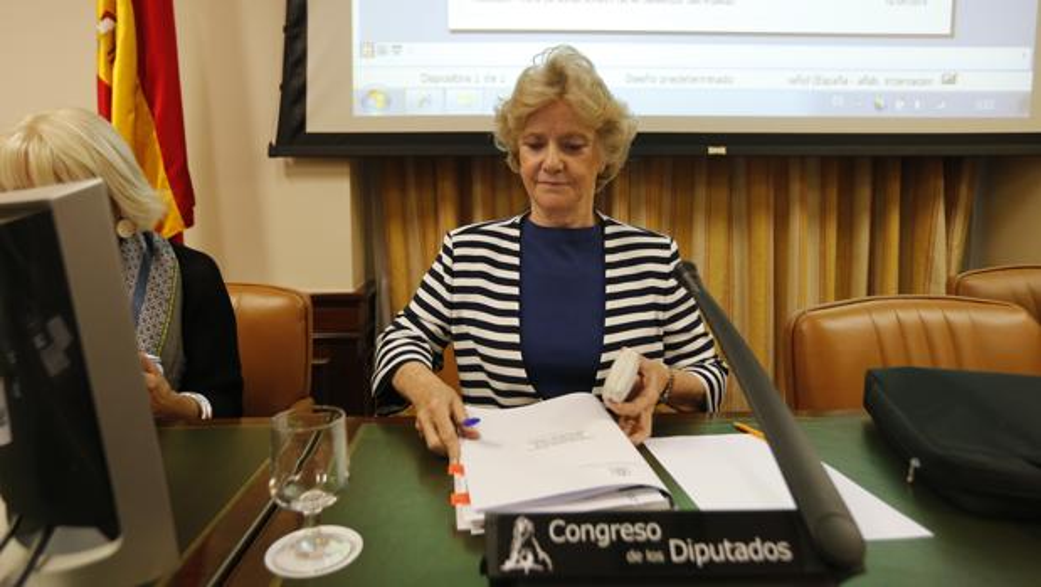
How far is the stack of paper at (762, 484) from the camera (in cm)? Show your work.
Edge pixels: (677, 484), (933, 533)
Real size across the line of sight: about 30.5 cm
Size in the image = sqrt((933 - 677)^2 + (533 - 484)^2) = 261 px
Focal length: about 700 px
Depth = focal length * real size / size in the image = 700 * 30.5 / 261 = 81.8 cm
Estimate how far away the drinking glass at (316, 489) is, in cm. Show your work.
Edge pixels: (311, 406), (310, 579)
Real size across the line of sight: about 17.1 cm
Size in the image = sqrt((311 - 310)^2 + (579 - 406)^2) = 173 px
Depth = focal length * real size / size in the image = 700 * 17.1 / 173 = 69.2 cm
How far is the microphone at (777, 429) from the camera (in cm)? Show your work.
Edge pixels: (693, 264), (847, 571)
Real size across the line of sight: about 29.0 cm
Size in the image = sqrt((847 - 693)^2 + (571 - 264)^2) = 343 px
Depth = focal length * real size / size in the image = 700 * 29.0 / 343 = 59.2 cm
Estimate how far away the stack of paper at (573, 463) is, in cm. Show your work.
Edge pixels: (456, 511), (664, 484)
Real size across the line of sight: about 24.0 cm
Size in the image = sqrt((664 - 456)^2 + (511 - 484)^2) = 210 px
Depth = focal length * real size / size in the image = 700 * 24.0 / 210 = 80.0 cm
